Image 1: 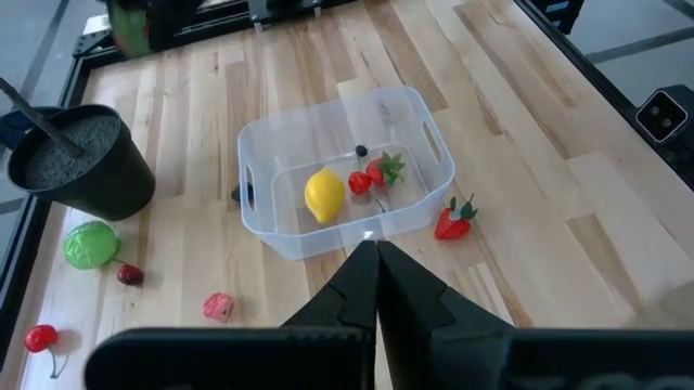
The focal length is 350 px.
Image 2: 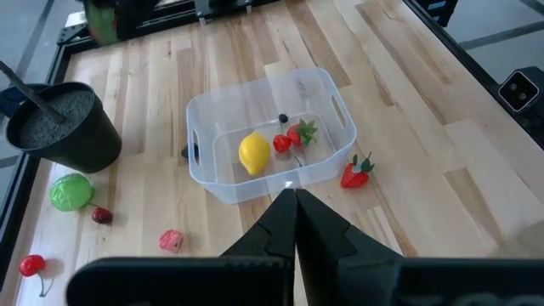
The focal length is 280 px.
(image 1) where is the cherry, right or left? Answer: Left.
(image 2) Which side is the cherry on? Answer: Left.
